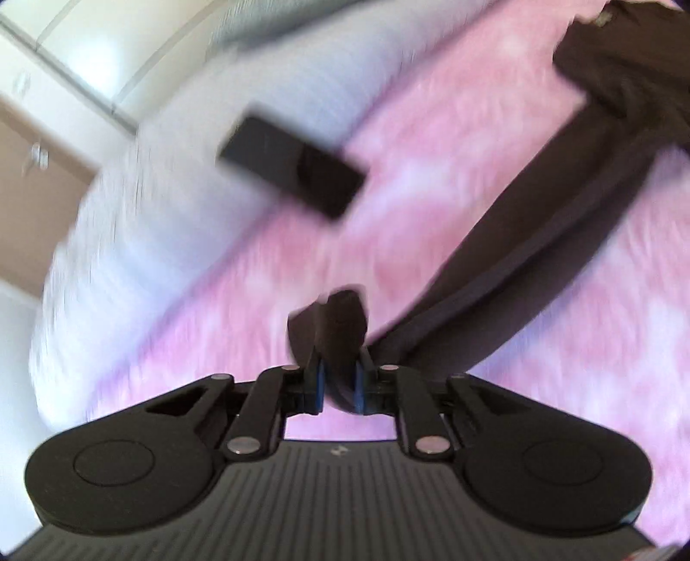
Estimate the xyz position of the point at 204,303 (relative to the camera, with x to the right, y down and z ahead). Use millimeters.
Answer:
(-174, 25, 379)

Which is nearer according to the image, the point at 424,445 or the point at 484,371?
the point at 424,445

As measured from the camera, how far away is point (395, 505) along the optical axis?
4.7cm

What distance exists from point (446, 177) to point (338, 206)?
4.35 inches

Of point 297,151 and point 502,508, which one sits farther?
point 297,151

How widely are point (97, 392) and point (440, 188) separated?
522 millimetres

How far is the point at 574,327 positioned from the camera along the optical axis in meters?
0.179

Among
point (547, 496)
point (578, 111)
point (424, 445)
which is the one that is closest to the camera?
point (547, 496)

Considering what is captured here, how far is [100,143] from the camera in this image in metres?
1.083

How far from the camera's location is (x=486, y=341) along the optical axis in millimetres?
175

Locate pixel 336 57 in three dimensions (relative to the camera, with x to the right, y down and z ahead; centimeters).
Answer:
(-0.7, -25.6, 30.0)

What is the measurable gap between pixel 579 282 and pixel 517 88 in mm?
228

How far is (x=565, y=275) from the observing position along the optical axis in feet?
0.555

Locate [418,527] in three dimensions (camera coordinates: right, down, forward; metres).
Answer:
(0.013, 0.041, 0.041)

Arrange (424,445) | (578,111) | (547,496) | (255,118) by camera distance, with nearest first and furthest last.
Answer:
(547,496) < (424,445) < (578,111) < (255,118)

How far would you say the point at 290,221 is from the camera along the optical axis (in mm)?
358

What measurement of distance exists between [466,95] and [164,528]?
400 mm

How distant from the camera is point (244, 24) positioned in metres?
0.409

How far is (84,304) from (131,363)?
0.356ft

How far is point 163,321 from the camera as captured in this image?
0.379m

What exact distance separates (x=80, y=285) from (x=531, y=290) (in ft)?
1.668

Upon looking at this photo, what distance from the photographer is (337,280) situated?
0.294 m

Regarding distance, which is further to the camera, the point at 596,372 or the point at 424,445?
the point at 596,372
